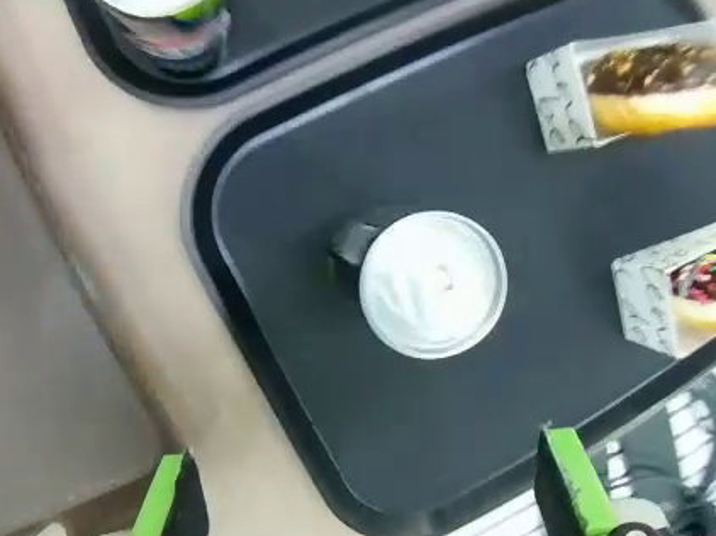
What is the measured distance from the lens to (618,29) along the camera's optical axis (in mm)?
330

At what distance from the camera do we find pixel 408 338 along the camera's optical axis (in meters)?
0.210

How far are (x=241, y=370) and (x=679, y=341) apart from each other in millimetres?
245

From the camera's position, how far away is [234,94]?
0.299 metres

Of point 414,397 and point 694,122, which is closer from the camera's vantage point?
point 694,122

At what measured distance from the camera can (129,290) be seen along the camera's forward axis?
0.307m

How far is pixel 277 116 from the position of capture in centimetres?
30.6

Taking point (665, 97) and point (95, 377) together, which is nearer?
point (665, 97)

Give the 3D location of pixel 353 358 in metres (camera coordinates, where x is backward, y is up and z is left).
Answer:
(-0.332, -0.050, 0.002)

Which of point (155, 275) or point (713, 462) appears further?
point (713, 462)

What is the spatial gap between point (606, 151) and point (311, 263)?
186mm

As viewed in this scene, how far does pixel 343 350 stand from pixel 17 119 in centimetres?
21.7

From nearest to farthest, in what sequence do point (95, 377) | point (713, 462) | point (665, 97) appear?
point (665, 97) < point (95, 377) < point (713, 462)

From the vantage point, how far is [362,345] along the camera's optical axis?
1.089 ft

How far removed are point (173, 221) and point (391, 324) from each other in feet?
0.494

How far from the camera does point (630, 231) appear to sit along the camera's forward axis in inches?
13.86

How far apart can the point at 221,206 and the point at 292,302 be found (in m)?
0.063

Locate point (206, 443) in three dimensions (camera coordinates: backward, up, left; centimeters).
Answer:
(-32.6, -9.8, 8.5)

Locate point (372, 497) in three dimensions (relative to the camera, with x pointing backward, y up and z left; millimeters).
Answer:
(-347, -137, -9)

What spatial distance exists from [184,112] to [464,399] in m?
0.223

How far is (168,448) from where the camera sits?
318mm

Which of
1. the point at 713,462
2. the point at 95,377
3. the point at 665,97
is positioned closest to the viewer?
the point at 665,97

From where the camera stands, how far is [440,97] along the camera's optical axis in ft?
1.047
